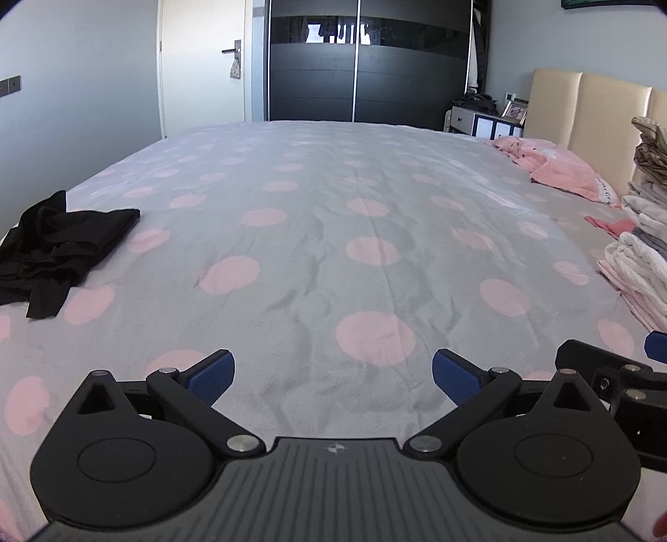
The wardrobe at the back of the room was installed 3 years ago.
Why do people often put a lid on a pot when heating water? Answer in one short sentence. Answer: A lid traps heat, so the water boils faster.
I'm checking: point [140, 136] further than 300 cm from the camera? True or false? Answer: False.
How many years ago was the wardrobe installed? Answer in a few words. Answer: 3 years ago
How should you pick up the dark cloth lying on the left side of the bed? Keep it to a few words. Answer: Pinch a fold and lift gently
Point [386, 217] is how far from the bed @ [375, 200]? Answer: About 7.4 cm.
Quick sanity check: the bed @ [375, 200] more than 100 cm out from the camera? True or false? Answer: False.
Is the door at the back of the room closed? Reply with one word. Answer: Yes
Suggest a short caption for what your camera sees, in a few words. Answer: Gripper facing a polka-dot bed
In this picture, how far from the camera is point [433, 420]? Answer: About 20.6 cm.
